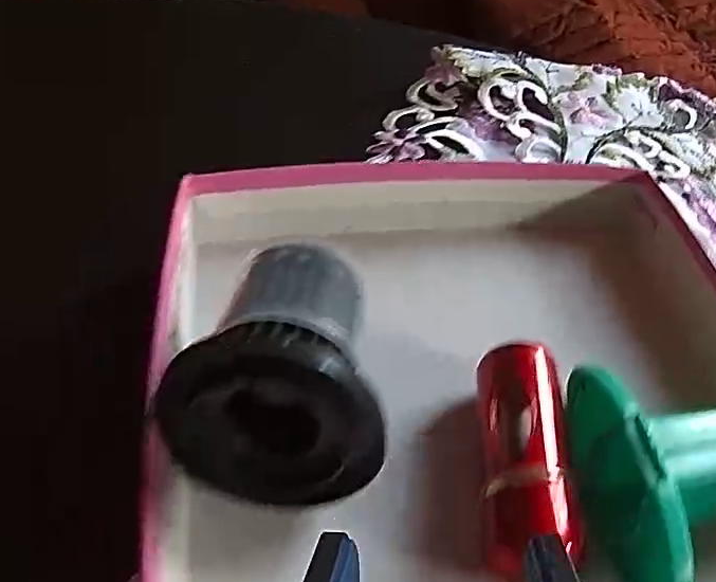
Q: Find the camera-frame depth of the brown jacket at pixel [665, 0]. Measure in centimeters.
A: 61.3 cm
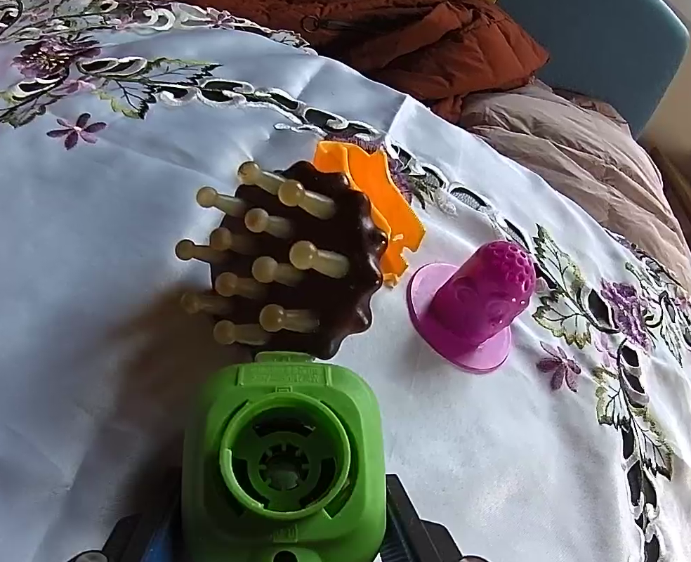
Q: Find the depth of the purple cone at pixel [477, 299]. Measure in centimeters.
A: 16.7 cm
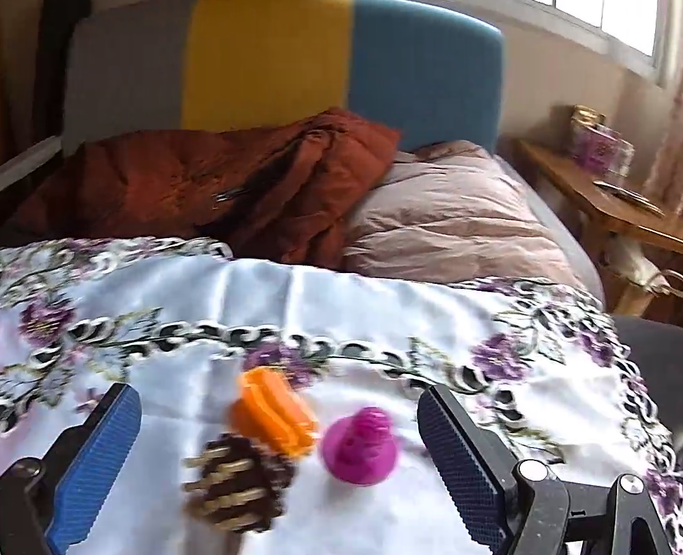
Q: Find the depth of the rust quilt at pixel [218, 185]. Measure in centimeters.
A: 60.0 cm
